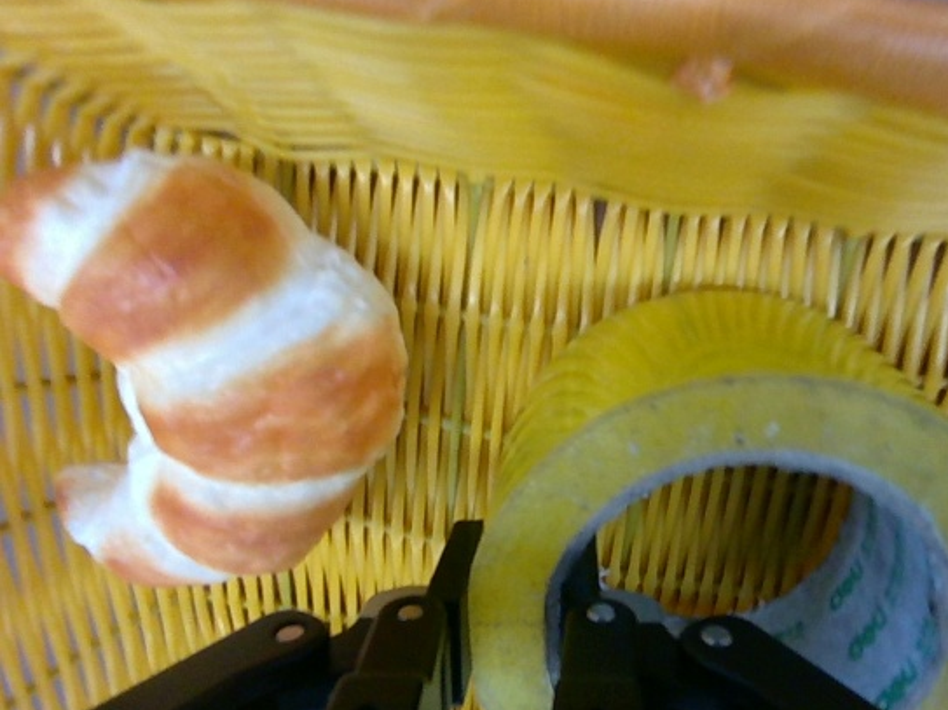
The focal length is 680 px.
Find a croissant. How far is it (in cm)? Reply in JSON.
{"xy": [229, 361], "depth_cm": 12.4}
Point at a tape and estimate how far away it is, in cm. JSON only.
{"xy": [751, 414], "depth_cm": 11.2}
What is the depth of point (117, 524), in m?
0.150
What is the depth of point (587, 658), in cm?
10.4
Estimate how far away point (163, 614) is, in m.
0.198
